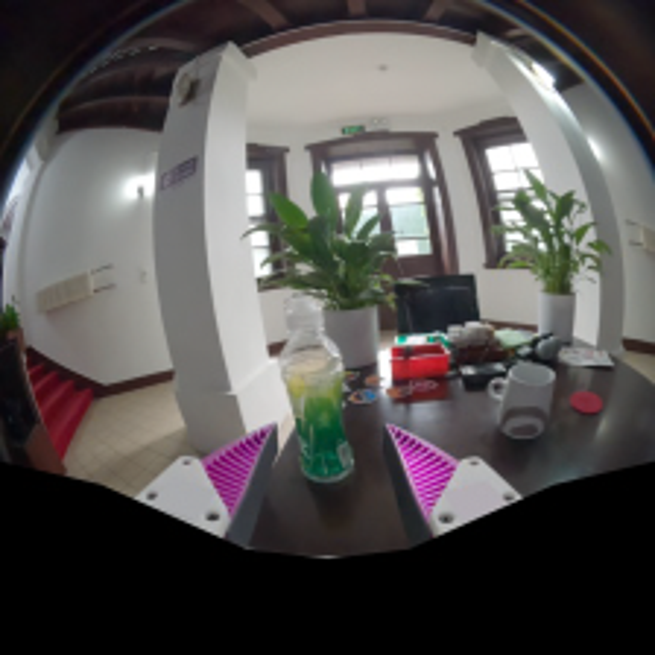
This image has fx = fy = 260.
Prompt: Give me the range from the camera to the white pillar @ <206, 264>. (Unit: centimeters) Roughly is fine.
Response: 122 cm

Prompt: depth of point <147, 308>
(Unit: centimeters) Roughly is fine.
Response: 278 cm

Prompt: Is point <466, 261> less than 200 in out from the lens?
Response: yes

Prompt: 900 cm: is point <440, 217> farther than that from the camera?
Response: no

